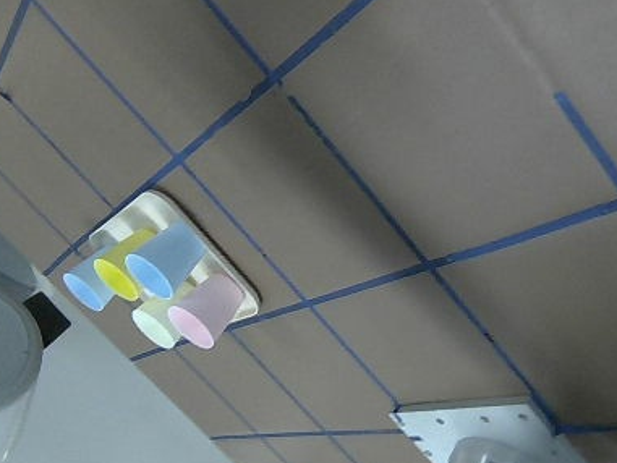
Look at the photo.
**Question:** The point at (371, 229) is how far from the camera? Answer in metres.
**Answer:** roughly 0.770 m

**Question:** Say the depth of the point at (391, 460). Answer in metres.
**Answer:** roughly 1.100 m

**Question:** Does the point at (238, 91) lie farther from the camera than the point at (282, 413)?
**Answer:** no

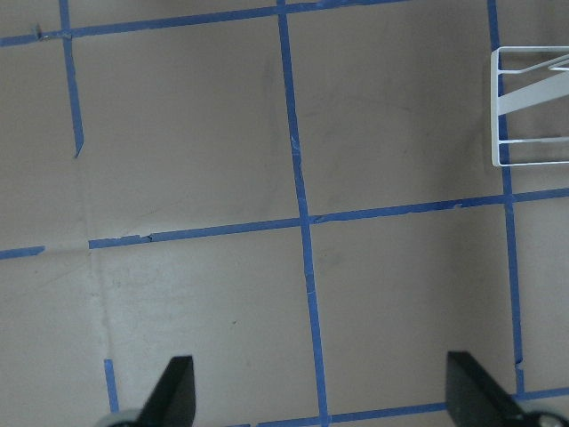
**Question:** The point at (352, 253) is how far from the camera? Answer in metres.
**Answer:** roughly 0.479 m

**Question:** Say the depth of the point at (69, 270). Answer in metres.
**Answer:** roughly 0.478 m

